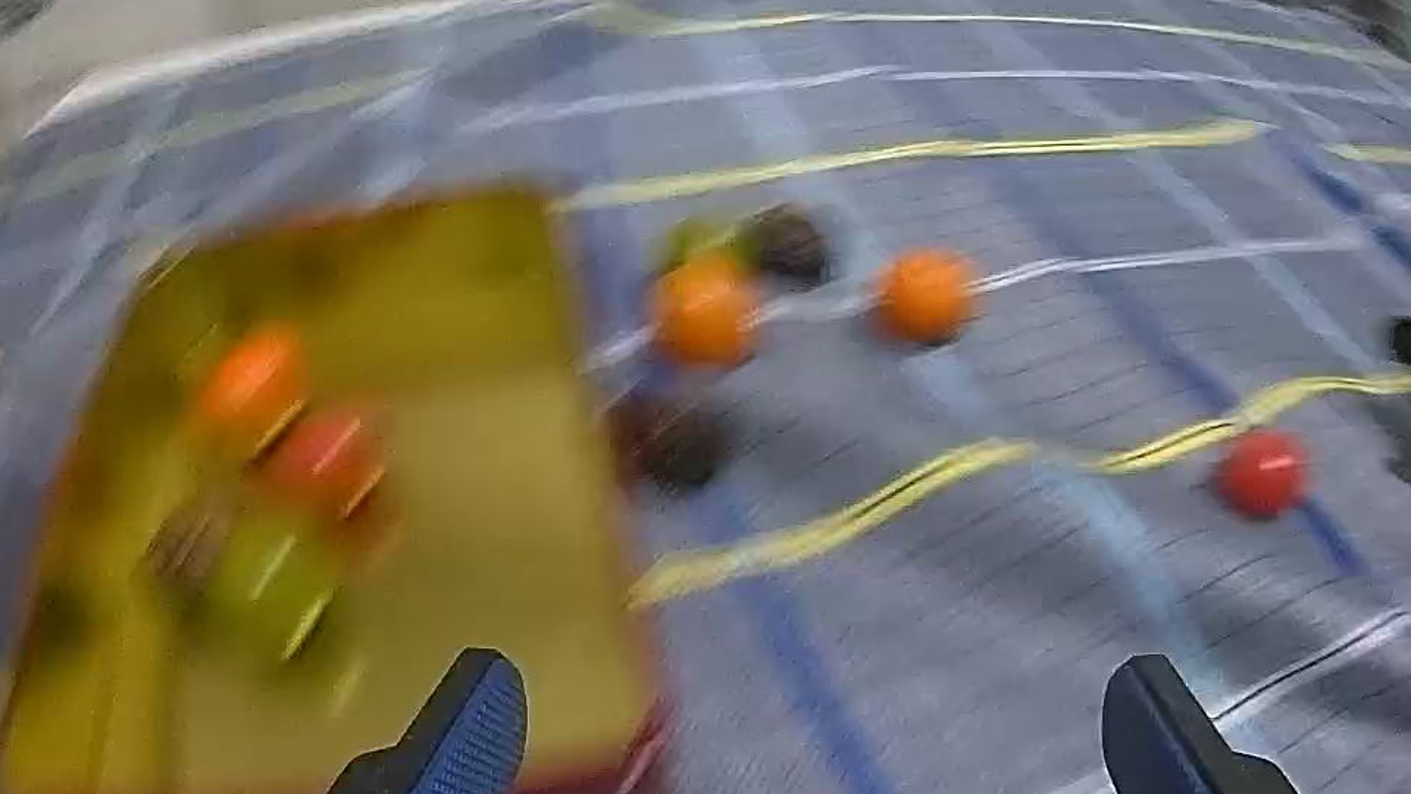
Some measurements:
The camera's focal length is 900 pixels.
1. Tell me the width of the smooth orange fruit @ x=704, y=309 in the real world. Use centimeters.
3.6 centimeters
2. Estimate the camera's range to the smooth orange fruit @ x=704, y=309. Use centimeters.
30.7 centimeters
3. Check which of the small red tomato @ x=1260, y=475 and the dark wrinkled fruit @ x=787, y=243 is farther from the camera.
The dark wrinkled fruit
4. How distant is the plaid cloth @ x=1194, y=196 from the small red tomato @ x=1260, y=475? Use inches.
9.2 inches
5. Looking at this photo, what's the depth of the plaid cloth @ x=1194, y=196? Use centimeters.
45.5 centimeters
